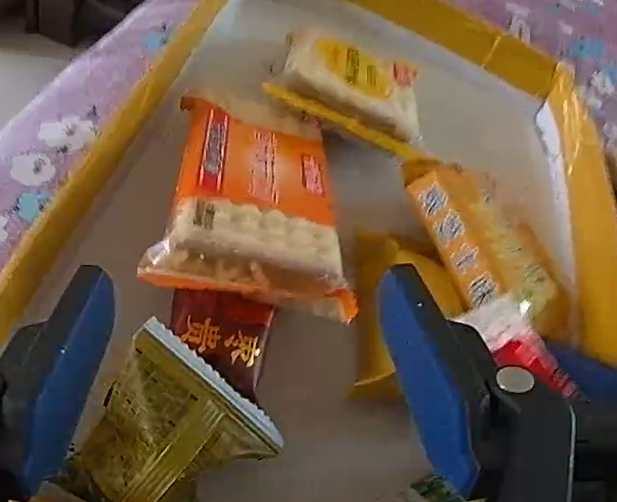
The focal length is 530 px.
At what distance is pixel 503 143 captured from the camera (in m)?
0.303

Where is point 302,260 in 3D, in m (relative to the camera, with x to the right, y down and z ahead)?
(-0.002, 0.003, 0.166)

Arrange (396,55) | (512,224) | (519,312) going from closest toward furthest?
(519,312) < (512,224) < (396,55)

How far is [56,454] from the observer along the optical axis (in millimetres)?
76

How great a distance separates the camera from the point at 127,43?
259mm

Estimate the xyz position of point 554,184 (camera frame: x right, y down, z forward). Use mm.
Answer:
(149, -33, 297)

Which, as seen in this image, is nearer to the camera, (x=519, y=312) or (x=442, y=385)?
(x=442, y=385)

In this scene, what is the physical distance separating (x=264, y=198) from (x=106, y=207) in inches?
2.36

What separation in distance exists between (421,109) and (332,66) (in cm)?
7.7

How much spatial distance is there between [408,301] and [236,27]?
223mm

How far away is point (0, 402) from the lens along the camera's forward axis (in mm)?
70

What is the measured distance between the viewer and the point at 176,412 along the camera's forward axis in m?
0.136

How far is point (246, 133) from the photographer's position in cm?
20.5

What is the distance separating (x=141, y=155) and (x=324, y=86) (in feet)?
0.276

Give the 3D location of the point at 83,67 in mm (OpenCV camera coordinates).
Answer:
(-115, -91, 243)

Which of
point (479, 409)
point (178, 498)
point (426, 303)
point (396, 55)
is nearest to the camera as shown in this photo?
point (479, 409)

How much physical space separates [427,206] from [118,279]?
0.409 feet

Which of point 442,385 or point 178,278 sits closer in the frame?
point 442,385

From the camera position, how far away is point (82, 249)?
0.582 feet

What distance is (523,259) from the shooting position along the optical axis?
0.218 meters

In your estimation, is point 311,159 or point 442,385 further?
point 311,159

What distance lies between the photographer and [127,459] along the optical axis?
134mm

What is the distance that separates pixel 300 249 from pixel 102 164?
77 mm
